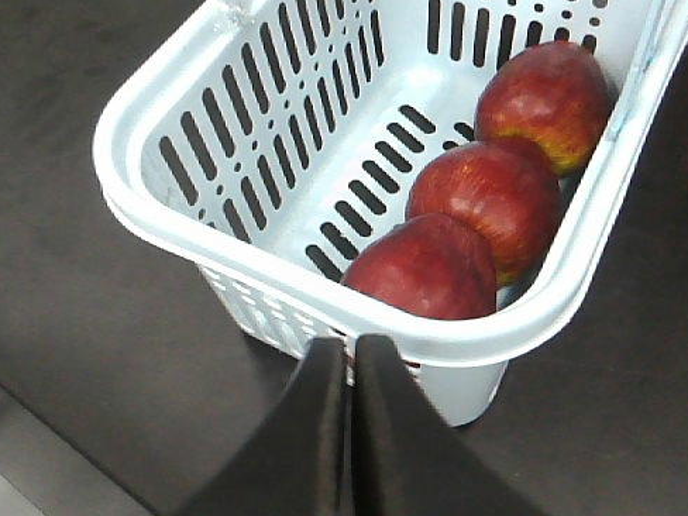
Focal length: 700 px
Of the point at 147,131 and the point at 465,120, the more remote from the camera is the point at 465,120.
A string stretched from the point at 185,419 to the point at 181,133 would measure 15.2cm.
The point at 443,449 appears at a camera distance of 8.4cm.
